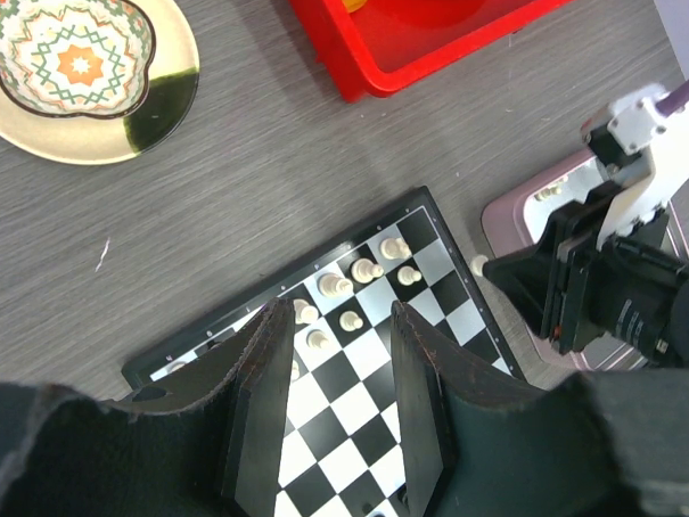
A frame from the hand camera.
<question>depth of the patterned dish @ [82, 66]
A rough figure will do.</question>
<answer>~0.31m</answer>
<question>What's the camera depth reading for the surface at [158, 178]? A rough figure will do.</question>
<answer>~0.33m</answer>
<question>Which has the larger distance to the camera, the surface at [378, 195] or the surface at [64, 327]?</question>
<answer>the surface at [378, 195]</answer>
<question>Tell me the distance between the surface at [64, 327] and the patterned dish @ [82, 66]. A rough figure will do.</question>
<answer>~0.18m</answer>
